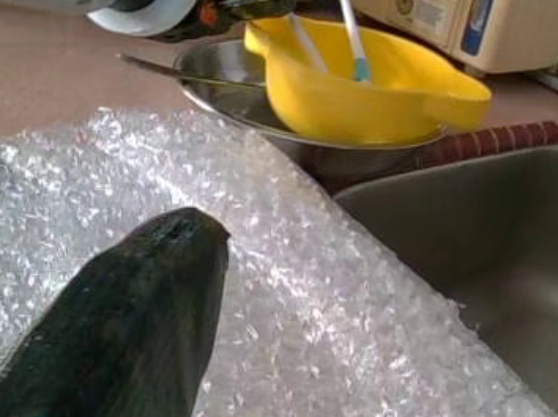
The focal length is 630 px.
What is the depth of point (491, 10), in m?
0.48
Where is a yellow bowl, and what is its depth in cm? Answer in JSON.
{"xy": [415, 96], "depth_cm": 31.5}
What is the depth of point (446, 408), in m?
0.19
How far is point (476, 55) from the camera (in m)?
0.50
